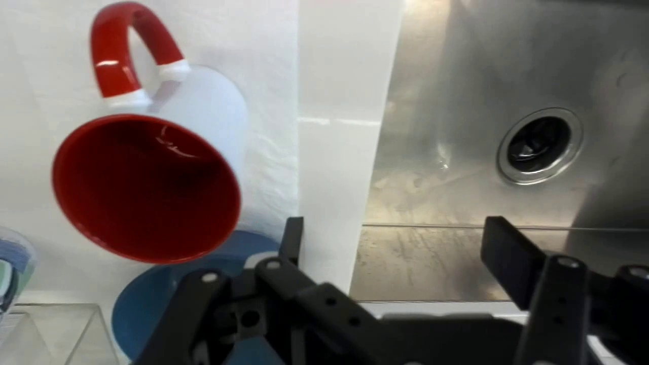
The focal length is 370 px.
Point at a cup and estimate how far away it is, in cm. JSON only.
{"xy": [149, 161], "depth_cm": 24.4}
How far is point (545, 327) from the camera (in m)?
0.082
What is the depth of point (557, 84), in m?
0.467
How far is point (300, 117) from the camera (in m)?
0.284
